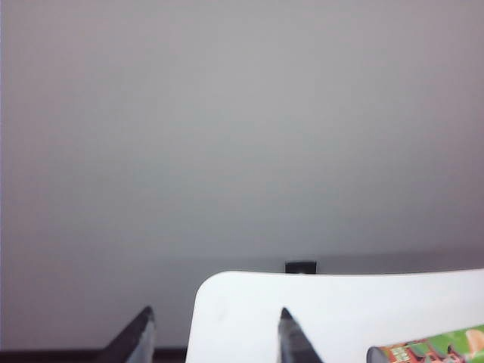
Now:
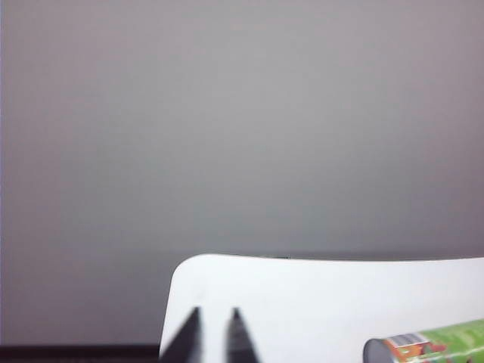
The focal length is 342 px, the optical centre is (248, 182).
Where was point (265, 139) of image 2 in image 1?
[282, 149]
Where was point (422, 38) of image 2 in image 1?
[436, 38]
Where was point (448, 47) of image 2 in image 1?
[464, 45]
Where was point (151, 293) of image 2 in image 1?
[184, 299]
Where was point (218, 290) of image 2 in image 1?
[238, 308]
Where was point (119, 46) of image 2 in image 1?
[138, 73]
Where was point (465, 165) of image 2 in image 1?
out of view
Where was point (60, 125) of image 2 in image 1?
[90, 149]
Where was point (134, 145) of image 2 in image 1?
[158, 163]
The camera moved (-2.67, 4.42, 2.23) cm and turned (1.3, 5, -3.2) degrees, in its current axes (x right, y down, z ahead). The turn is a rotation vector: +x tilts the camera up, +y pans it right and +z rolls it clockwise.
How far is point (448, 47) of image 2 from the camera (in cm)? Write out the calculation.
In image 1: (464, 45)
Lens distortion: small
Without the rotation = (464, 45) rotated by (-1.3, -5, 3.2) degrees = (429, 71)
Shift in y = 71 - 47 = 24 px
Pixels from centre = 71 - 182 = -111 px
Depth = (focal length · move down - pixels from centre · move ahead) / shift = (342 · 4.42 - (-111) · 2.23) / 24 = (1511.64 - (-247.53)) / 24 = 1759.17 / 24 = 73.3 cm
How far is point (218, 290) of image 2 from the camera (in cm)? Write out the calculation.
In image 1: (238, 308)
Lens distortion: small
Without the rotation = (238, 308) rotated by (-1.3, -5, 3.2) degrees = (200, 316)
Shift in y = 316 - 290 = 26 px
Pixels from centre = 316 - 182 = 134 px
Depth = (focal length · move down - pixels from centre · move ahead) / shift = (342 · 4.42 - 134 · 2.23) / 26 = (1511.64 - 298.82) / 26 = 1212.82 / 26 = 46.6 cm
